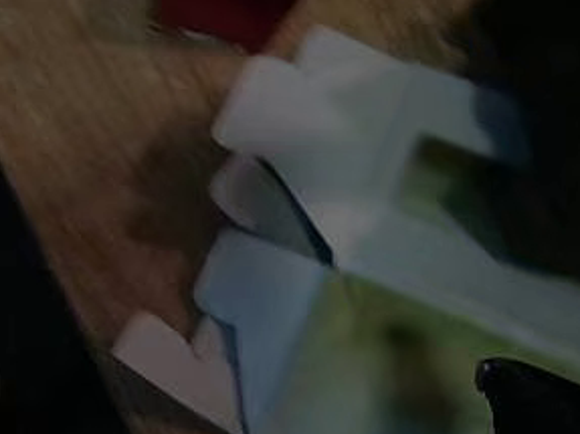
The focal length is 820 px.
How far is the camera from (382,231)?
0.535ft

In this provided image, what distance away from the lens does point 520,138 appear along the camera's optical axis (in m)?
0.178

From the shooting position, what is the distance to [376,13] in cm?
19.8

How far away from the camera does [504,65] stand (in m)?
0.189

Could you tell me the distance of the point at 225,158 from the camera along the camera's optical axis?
0.591 ft

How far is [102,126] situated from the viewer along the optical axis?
0.180 meters

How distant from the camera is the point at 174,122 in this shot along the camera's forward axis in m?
0.181

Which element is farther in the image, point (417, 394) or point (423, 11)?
point (423, 11)

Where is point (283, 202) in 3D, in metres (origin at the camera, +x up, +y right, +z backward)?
(0.003, -0.001, -0.166)

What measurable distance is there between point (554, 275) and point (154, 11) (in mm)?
105

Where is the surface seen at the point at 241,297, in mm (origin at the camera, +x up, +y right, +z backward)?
(-15, -9, -155)

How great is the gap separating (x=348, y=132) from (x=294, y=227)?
0.091 ft

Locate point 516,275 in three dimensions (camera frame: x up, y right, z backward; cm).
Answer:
(-1.1, 4.2, -16.0)

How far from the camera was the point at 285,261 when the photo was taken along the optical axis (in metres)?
0.158

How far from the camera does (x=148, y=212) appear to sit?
17.0 cm

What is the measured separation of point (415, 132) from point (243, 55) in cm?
4.4

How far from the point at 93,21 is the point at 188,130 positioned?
0.039 meters

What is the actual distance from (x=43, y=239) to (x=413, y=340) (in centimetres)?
7.7

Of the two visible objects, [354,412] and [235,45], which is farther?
[235,45]

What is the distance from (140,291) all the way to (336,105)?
5.9 centimetres

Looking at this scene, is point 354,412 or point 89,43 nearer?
point 354,412
